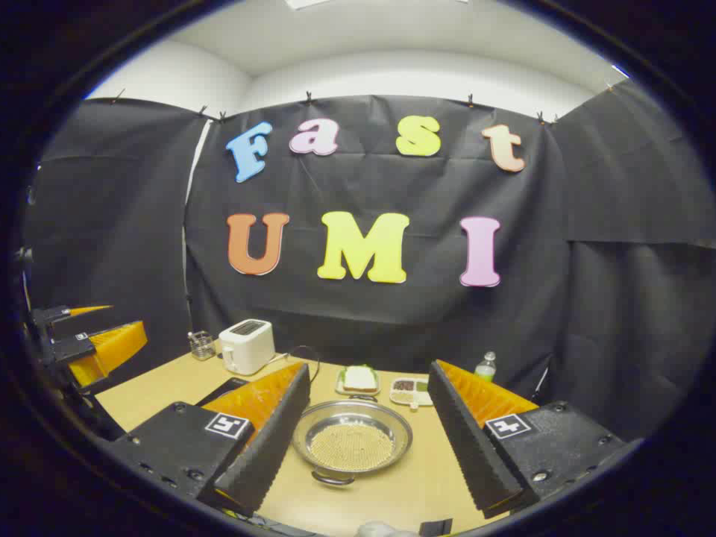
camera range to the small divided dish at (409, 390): 0.68 metres.
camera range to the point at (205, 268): 1.07 metres.
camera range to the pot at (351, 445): 0.43 metres.
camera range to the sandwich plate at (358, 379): 0.72 metres.
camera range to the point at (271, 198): 1.01 metres.
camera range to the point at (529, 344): 0.82 metres.
